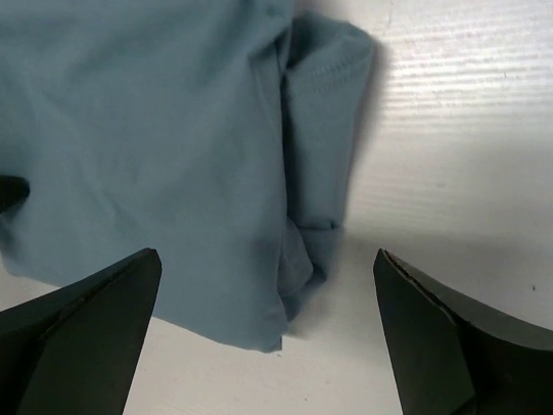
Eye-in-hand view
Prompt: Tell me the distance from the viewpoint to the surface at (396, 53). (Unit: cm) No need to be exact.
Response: Close to 21 centimeters.

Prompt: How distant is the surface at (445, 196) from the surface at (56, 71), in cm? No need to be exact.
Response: roughly 24 centimeters

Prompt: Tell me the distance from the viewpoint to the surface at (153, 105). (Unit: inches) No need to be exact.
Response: It's about 9 inches away.

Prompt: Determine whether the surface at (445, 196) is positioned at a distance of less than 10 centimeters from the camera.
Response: No

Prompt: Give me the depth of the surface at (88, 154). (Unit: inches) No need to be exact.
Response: Somewhere near 10 inches.

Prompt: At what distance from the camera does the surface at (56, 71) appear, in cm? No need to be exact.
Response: Somewhere near 24 centimeters.

